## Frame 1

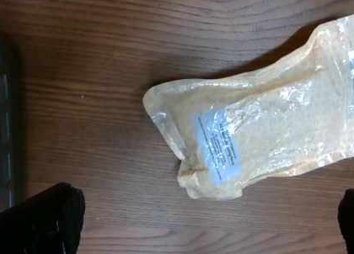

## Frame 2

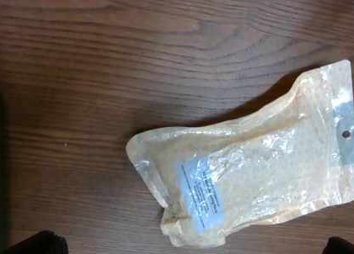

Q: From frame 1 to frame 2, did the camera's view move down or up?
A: up
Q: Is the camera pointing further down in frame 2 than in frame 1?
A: no
